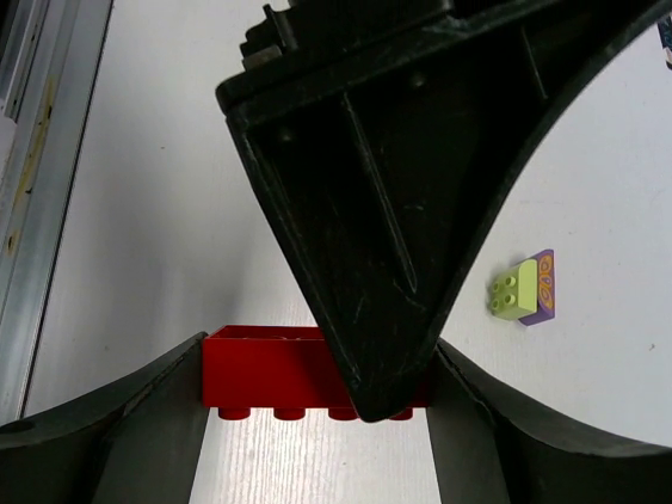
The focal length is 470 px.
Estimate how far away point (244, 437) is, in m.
0.304
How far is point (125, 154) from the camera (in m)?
0.329
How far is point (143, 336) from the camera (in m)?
0.300
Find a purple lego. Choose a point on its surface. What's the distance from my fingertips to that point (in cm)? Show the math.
Where the fingertips would meet: pixel (319, 345), depth: about 14.9 cm
Purple lego: pixel (547, 283), depth: about 39.6 cm
Ahead = object depth - fingertip depth = 39.6 - 14.9 = 24.7 cm
Right of the fingertips: about 18.3 cm
Down from the fingertips: about -2.5 cm
Total distance = sqrt(ahead^2 + right^2 + down^2) = sqrt(24.7^2 + 18.3^2 + (-2.5)^2) = 30.8 cm
